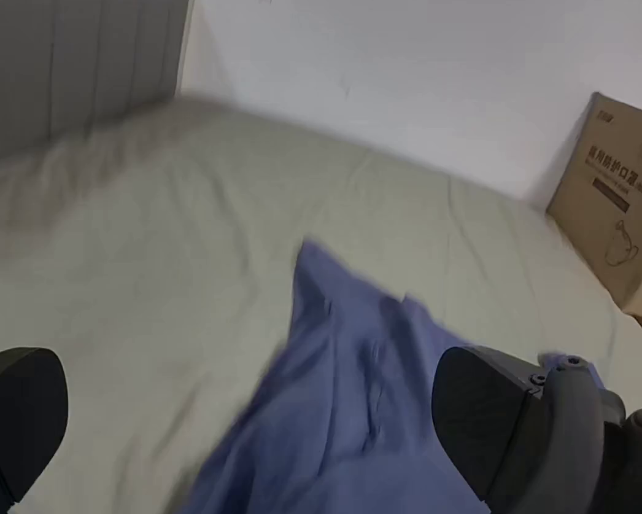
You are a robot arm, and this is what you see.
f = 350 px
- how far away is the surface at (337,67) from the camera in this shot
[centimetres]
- Approx. 102.7 centimetres
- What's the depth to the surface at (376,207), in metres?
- Approx. 0.766 metres
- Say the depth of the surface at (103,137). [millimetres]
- Approx. 641 millimetres
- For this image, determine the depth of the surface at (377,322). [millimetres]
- Approx. 471 millimetres
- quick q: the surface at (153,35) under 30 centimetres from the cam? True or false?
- False
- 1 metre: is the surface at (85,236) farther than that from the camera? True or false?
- False
